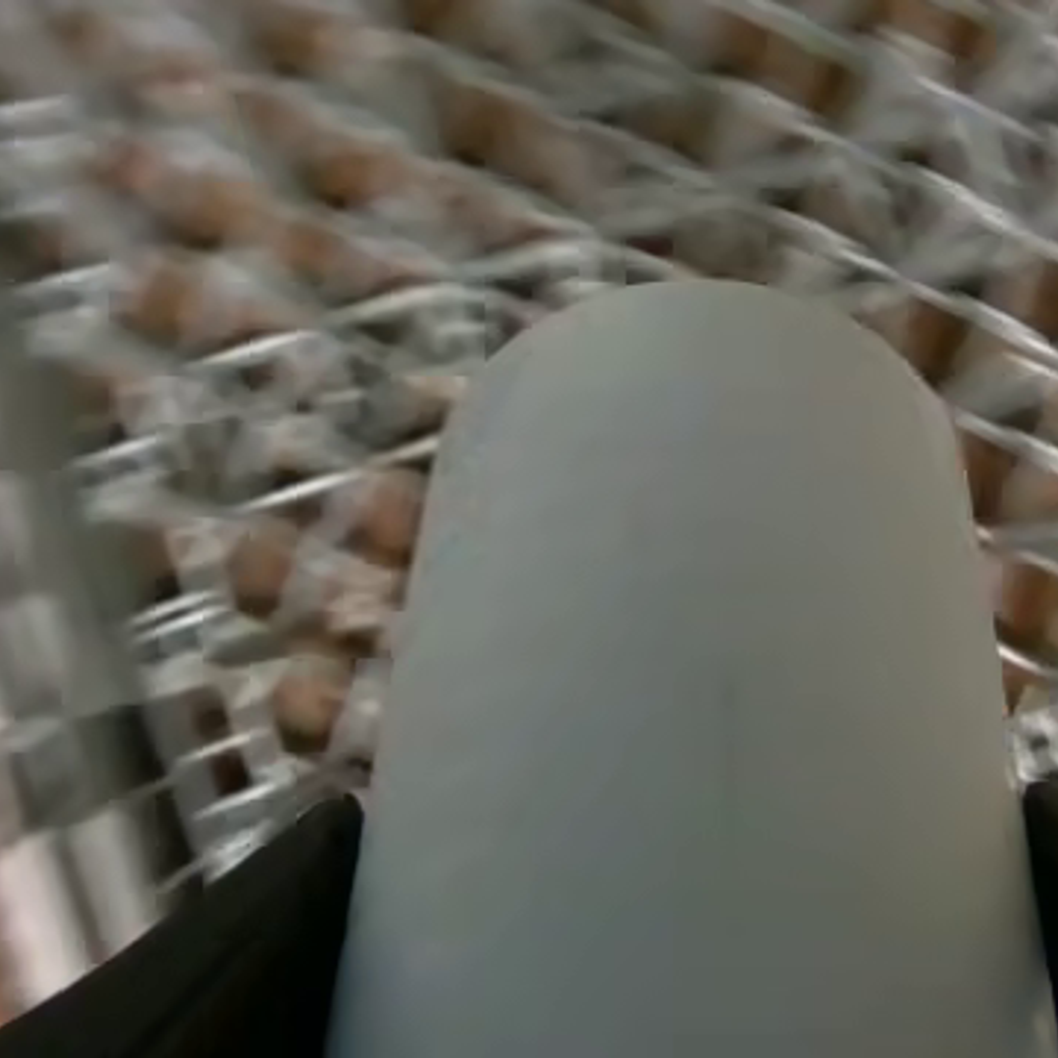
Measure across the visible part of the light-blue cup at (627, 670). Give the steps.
Actual size ~ 5.7 cm
Edges: (395, 670), (997, 670)
Apparent size = 997 - 395 = 602 px
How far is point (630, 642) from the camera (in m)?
0.08
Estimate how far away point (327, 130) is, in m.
0.36
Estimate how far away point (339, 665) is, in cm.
35.4
